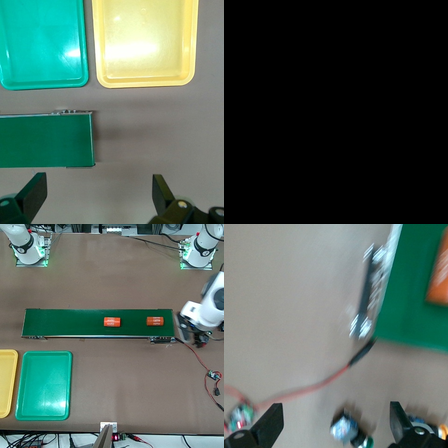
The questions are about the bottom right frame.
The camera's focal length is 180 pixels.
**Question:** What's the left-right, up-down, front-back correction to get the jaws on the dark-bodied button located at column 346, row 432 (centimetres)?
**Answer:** right by 0.6, then down by 10.9, then forward by 13.0

